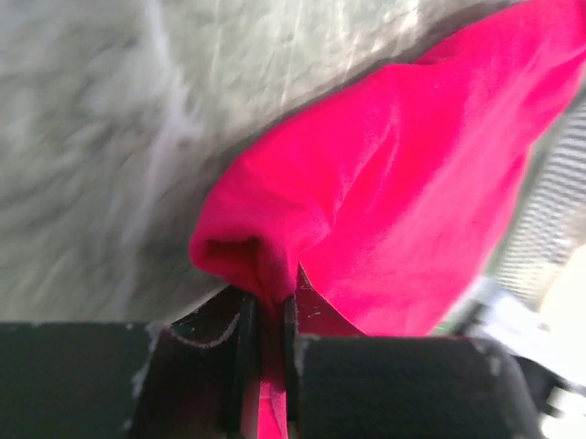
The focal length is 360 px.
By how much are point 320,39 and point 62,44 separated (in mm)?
79

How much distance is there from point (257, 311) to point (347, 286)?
4.13 inches

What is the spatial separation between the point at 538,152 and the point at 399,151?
36.4cm

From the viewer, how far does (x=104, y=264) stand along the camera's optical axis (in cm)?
10.4

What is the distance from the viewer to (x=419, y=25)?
0.155 meters

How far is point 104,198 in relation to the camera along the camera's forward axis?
3.77 inches

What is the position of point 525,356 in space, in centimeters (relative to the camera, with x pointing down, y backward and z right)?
(20.3, -53.5, 35.3)

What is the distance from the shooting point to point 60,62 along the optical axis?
76 mm

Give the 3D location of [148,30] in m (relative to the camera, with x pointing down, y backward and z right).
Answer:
(-0.046, -0.085, -0.034)

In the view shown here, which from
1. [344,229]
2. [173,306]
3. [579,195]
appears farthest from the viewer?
[579,195]

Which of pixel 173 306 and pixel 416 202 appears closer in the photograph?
pixel 173 306

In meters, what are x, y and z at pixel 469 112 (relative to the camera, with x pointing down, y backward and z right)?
(-0.053, -0.170, 0.085)

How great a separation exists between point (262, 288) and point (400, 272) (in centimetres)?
13.7

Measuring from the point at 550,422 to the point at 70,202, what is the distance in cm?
60.7

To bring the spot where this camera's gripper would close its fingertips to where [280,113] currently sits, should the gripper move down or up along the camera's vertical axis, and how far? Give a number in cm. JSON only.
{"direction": "up", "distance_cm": 5.5}

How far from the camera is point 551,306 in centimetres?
50.2

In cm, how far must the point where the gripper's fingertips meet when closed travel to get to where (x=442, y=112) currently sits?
10.3

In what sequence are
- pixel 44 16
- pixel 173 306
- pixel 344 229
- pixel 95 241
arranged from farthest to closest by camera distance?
1. pixel 344 229
2. pixel 173 306
3. pixel 95 241
4. pixel 44 16

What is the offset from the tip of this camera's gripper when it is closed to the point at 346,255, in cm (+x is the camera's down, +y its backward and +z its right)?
(-0.2, -2.2, 3.2)

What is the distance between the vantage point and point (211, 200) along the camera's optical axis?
11.1cm

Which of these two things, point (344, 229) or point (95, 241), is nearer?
point (95, 241)

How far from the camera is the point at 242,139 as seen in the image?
0.388ft

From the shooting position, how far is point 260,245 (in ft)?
0.362

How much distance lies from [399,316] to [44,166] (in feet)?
0.728

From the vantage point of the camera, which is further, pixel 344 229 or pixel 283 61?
pixel 344 229

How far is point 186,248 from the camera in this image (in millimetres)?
123

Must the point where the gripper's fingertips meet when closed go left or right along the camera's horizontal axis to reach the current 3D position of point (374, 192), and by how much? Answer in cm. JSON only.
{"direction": "right", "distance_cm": 4.4}
